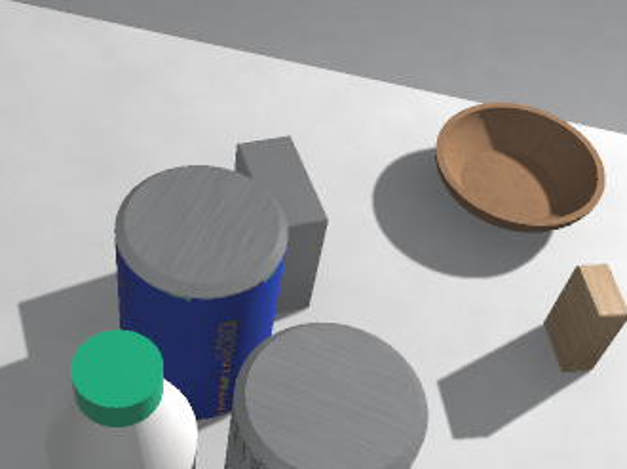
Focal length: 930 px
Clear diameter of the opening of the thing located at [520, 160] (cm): 9.2
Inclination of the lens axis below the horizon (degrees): 49
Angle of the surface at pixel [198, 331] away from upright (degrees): 0
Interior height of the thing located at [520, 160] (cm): 2.1
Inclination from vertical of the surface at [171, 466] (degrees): 25
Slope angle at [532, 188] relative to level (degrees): 0
